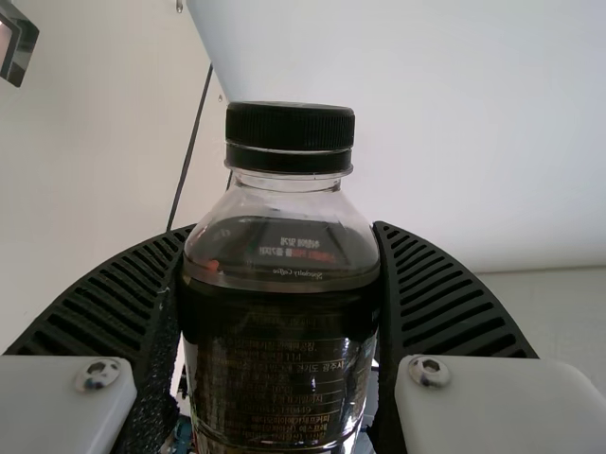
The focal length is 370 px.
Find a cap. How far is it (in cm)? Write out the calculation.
Position in the image: (282, 137)
Endpoints: (287, 172), (291, 103)
Size in the image = sqrt((291 - 287)**2 + (172 - 103)**2) = 69 px
Real size ~ 1.8 cm
Depth = focal length * real size / size in the image = 370 * 1.8 / 69 = 9.7 cm
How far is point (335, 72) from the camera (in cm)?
65.0
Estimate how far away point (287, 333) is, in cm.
9.2
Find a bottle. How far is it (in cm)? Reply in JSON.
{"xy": [278, 300], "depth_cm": 9.0}
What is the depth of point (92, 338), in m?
0.078
